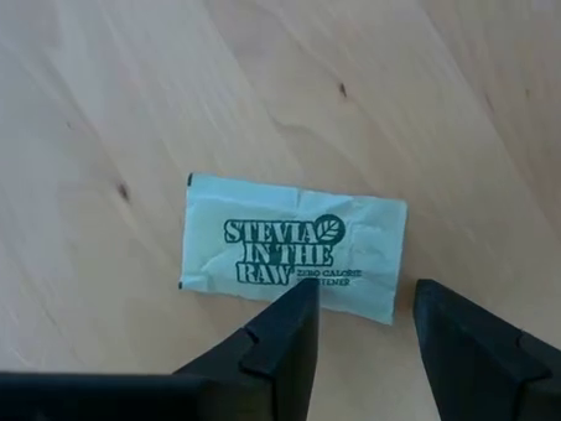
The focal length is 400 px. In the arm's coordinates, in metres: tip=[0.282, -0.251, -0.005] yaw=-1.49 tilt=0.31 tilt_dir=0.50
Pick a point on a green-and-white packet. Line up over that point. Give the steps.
Green-and-white packet: at (290, 259)
Spot straight below the gripper: (356, 294)
Error right in the picture ≈ -0.019 m
Error up in the picture ≈ 0.010 m
Picture right, in the arm's axes = (cos(yaw), sin(yaw)) = (cos(-1.49), sin(-1.49)) = (0.081, -0.997)
Picture up, in the arm's axes = (-sin(yaw), cos(yaw)) = (0.997, 0.081)
Move = error right * picture right + error up * picture up = -0.019 * (0.081, -0.997) + 0.010 * (0.997, 0.081) = (0.008, 0.020) m
New position = tip + move = (0.282, -0.251) + (0.008, 0.020) = (0.290, -0.231) m
Distance to move = sqrt(0.008^2 + 0.020^2) = 0.022 m
Already lined up (within 0.02 m)? 0.022 >= 0.02, so no
